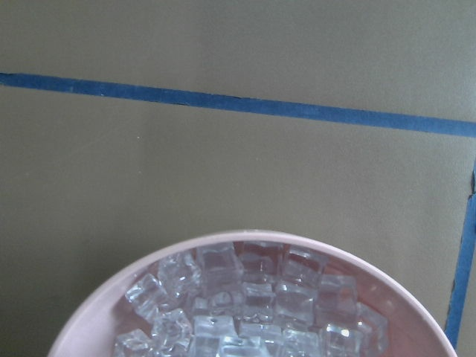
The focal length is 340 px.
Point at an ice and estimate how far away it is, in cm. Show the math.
Pixel: (258, 306)
Opposite edges: (258, 284), (258, 321)
Size in pixels = 321 − 284 = 37 px
Actual size ≈ 2.2 cm
Depth = focal length × actual size / size in pixels = 340 × 2.2 / 37 = 20.2 cm
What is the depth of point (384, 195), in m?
0.241
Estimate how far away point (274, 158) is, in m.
0.241
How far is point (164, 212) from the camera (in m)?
0.248
